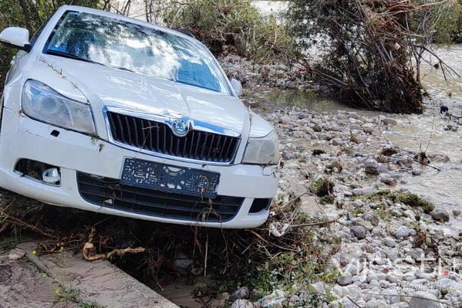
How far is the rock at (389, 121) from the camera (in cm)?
929.7
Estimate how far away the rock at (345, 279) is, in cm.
374.0
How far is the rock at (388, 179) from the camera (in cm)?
634.4
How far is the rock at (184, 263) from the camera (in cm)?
377.0
